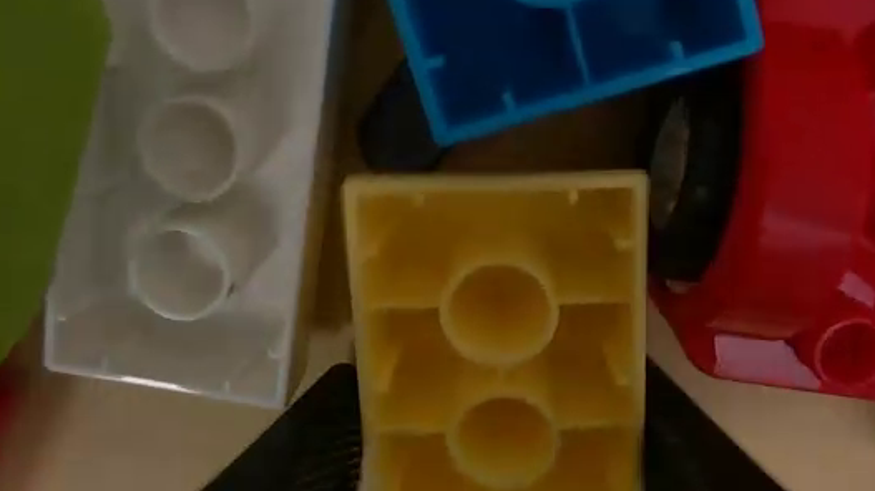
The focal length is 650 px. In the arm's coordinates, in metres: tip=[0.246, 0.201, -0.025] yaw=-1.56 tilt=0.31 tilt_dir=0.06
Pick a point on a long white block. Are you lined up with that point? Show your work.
Long white block: pixel (200, 105)
Spot straight below the gripper: (490, 395)
Gap right in the picture ≈ -0.035 m
Gap up in the picture ≈ 0.043 m
Picture right, in the arm's axes = (cos(yaw), sin(yaw)) = (cos(-1.56), sin(-1.56)) = (0.011, -1.000)
Picture up, in the arm's axes = (-sin(yaw), cos(yaw)) = (1.000, 0.011)
Move = gap right * picture right + gap up * picture up = -0.035 * (0.011, -1.000) + 0.043 * (1.000, 0.011) = (0.043, 0.035) m
New position = tip + move = (0.246, 0.201) + (0.043, 0.035) = (0.289, 0.236) m
Length of the move = sqrt(0.043^2 + 0.035^2) = 0.055 m
Lined up (within 0.02 m)? 0.055 >= 0.02, so no
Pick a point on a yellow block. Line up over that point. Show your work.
Yellow block: pixel (502, 345)
Spot straight below the gripper: (490, 395)
Gap right in the picture ≈ 0.002 m
Gap up in the picture ≈ 0.018 m
Picture right, in the arm's axes = (cos(yaw), sin(yaw)) = (cos(-1.56), sin(-1.56)) = (0.011, -1.000)
Picture up, in the arm's axes = (-sin(yaw), cos(yaw)) = (1.000, 0.011)
Move = gap right * picture right + gap up * picture up = 0.002 * (0.011, -1.000) + 0.018 * (1.000, 0.011) = (0.018, -0.002) m
New position = tip + move = (0.246, 0.201) + (0.018, -0.002) = (0.264, 0.199) m
Length of the move = sqrt(0.018^2 + (-0.002)^2) = 0.018 m
Lined up already (within 0.02 m)? 0.018 < 0.02, so yes
